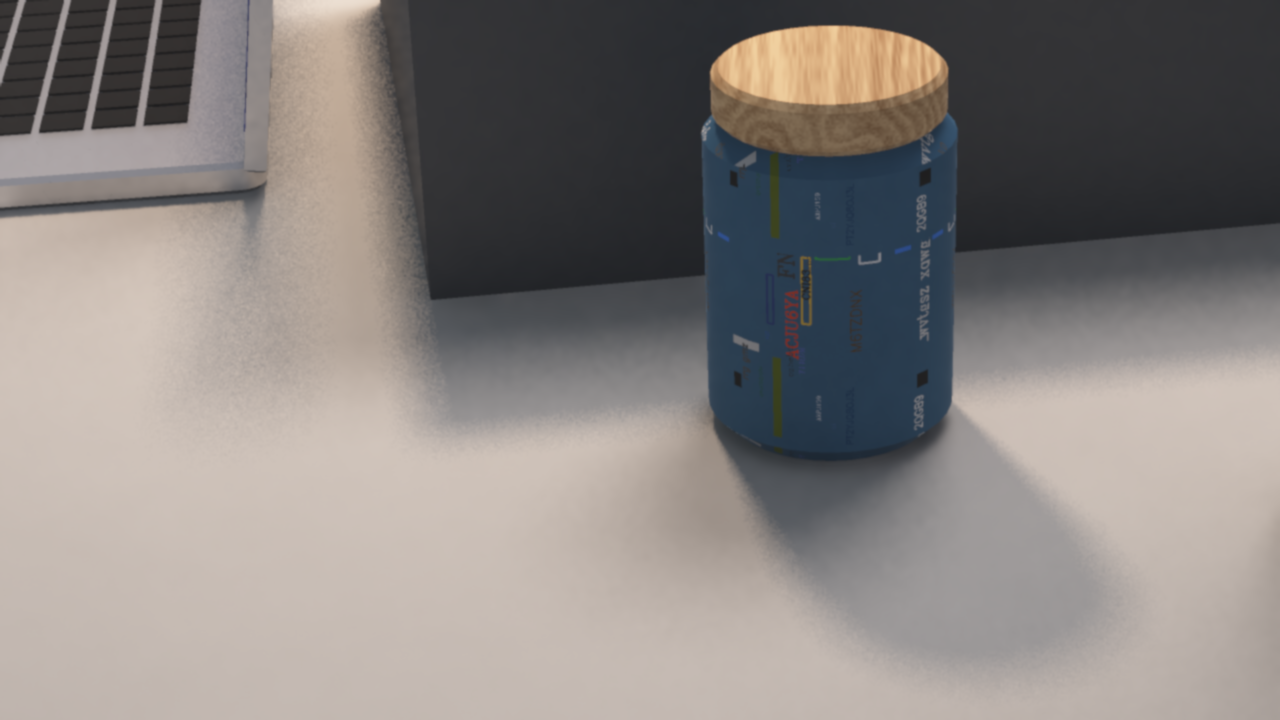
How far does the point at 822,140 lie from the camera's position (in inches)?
28.94

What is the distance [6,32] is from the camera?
3.608ft

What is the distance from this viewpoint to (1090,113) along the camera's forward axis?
89.2 centimetres

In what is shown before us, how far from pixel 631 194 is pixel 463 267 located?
0.059 m

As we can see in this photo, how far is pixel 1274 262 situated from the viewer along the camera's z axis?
0.892 m

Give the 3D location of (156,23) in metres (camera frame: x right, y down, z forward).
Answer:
(-0.196, -0.136, 1.104)

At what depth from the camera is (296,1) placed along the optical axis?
1159mm

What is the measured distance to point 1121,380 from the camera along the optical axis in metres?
0.821

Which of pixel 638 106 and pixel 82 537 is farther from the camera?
pixel 638 106

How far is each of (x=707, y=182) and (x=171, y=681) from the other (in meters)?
0.204

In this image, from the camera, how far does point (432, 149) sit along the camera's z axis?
0.865 m

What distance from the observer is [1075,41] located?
0.880m

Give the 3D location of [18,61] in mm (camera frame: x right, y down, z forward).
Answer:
(-243, -117, 1067)

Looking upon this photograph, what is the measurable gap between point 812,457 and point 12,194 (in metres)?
0.338

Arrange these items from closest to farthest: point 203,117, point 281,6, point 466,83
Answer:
1. point 466,83
2. point 203,117
3. point 281,6

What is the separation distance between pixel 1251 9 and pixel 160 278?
1.211 ft

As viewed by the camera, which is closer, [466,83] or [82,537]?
[82,537]
